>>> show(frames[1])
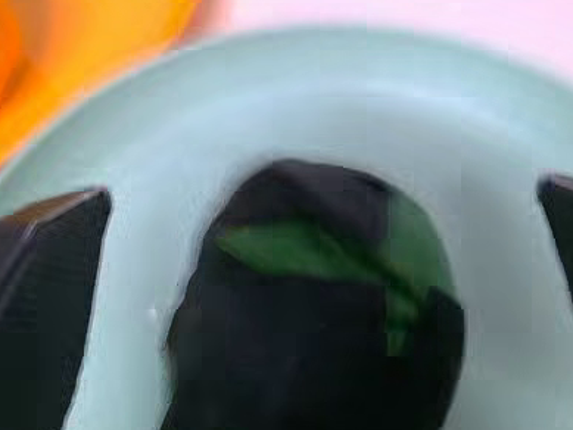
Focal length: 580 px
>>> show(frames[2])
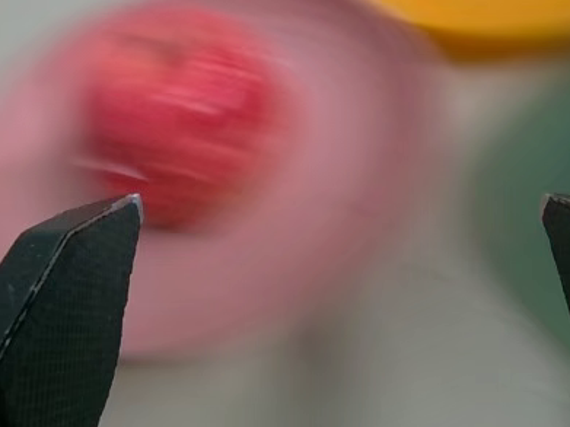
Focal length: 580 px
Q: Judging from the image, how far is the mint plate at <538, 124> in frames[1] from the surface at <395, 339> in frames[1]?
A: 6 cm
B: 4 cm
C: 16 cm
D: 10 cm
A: D
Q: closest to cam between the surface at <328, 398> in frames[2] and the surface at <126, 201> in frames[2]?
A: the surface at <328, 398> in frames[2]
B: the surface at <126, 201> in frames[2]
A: B
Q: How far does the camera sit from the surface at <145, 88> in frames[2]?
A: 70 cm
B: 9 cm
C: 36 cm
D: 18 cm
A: D
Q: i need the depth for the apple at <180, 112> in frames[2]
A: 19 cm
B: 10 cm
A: A
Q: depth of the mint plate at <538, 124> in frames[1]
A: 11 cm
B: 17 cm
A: B
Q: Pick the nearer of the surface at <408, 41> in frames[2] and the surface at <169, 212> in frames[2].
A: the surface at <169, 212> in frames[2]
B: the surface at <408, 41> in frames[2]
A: A
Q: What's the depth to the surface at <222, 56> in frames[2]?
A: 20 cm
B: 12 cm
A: A
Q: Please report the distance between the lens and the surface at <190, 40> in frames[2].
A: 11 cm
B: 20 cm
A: B
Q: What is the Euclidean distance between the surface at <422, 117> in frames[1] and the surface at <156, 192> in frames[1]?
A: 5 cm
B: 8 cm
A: B
